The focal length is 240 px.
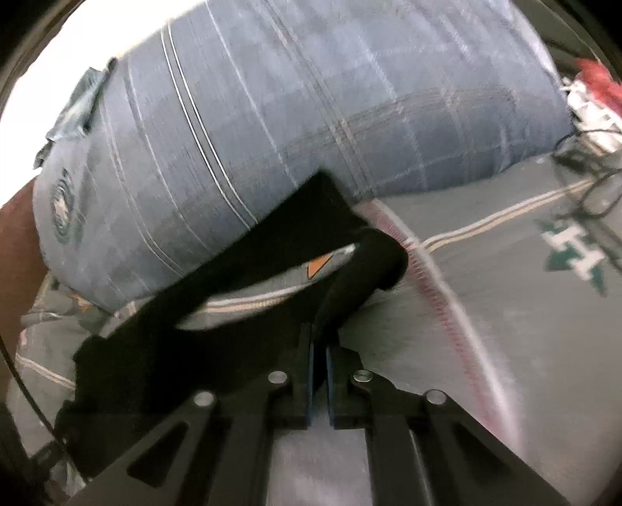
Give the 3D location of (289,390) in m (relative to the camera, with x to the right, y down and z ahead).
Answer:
(-0.009, 0.043, 0.076)

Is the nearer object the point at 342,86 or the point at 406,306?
the point at 406,306

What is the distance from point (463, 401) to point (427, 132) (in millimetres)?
290

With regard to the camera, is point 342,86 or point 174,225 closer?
point 342,86

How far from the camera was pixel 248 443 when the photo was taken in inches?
1.99

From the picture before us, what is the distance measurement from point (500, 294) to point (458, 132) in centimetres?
24.0

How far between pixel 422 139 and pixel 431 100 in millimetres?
58

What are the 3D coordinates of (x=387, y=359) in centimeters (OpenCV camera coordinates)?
(4.1, 5.3, 12.7)

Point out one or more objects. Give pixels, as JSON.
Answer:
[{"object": "pants", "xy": [373, 257]}]

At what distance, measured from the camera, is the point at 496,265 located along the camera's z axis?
0.134 m

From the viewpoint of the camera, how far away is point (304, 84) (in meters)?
0.227

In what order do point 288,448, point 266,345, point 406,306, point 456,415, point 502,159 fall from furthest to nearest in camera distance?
point 502,159
point 266,345
point 406,306
point 288,448
point 456,415

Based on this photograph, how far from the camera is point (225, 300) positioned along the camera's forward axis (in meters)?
0.224

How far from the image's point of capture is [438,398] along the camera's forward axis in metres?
0.065

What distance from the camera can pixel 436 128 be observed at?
24.0cm

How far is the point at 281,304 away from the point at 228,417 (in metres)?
0.133

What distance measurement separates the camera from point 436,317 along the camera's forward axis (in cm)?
13.1

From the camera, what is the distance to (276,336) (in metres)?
0.171
